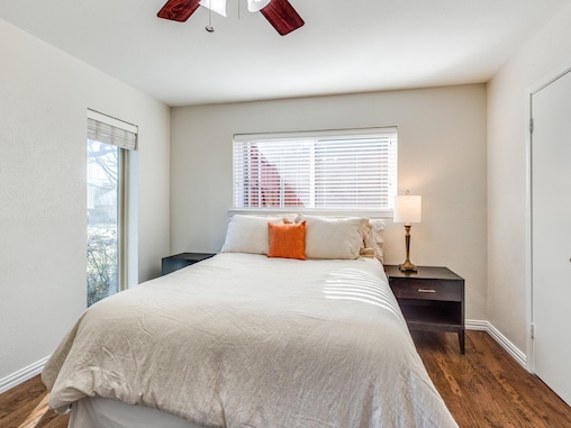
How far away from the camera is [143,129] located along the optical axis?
10.9 feet

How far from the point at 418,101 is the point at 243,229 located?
2.24m

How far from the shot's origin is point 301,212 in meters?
3.40

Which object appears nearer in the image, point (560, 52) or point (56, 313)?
point (560, 52)

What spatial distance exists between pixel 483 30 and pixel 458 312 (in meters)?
2.22

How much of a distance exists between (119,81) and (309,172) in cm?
212

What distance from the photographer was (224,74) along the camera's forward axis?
9.12 feet

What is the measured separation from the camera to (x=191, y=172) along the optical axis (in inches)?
147

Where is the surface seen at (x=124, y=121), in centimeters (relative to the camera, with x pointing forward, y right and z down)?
(305, -162, -93)

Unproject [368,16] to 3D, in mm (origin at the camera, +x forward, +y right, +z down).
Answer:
(1879, 534, -1277)

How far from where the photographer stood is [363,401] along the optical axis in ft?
3.68

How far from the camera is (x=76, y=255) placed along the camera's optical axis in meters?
2.60

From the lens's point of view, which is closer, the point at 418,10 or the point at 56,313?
the point at 418,10

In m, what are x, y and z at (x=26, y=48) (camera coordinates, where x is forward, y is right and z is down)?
(2.14, -1.83, -1.17)

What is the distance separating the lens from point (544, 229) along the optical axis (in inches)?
79.4

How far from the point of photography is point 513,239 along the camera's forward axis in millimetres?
2436

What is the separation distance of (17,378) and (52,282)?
64cm

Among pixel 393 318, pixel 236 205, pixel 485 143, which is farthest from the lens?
pixel 236 205

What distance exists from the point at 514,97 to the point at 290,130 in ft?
6.82

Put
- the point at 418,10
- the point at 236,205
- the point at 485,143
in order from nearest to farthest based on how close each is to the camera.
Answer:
the point at 418,10
the point at 485,143
the point at 236,205

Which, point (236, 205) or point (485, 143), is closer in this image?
point (485, 143)

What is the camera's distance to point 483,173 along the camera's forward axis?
9.58 ft

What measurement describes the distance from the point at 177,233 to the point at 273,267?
76.3 inches
